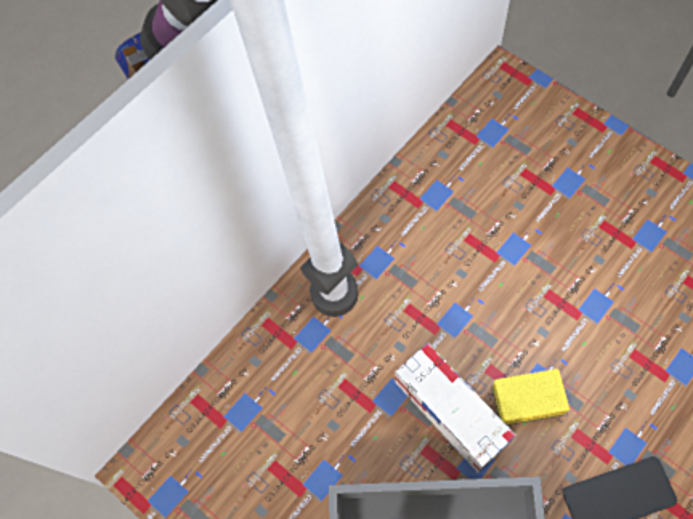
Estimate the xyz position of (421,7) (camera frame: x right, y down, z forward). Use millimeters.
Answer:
(108, -360, 1070)

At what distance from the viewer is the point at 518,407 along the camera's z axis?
3.597 feet

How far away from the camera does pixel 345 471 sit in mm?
1109

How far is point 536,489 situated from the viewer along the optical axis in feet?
3.309

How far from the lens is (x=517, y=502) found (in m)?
1.071

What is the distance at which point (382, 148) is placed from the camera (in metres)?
1.272

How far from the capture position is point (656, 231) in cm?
124.4

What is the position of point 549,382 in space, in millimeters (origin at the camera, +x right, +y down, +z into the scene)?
(314, 190, 1110)

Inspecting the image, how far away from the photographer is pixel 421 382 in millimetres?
1093

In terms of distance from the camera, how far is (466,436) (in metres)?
1.055

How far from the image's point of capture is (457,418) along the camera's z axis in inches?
41.99

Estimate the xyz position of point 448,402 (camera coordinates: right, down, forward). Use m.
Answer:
(0.152, 0.214, 1.077)
